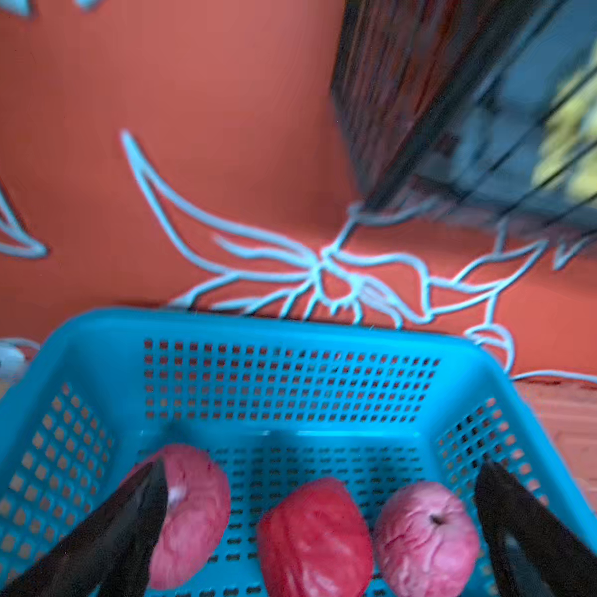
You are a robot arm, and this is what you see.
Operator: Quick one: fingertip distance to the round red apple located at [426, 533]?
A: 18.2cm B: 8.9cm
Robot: A
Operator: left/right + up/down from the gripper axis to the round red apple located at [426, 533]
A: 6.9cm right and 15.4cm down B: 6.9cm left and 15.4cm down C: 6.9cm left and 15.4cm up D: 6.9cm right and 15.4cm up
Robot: A
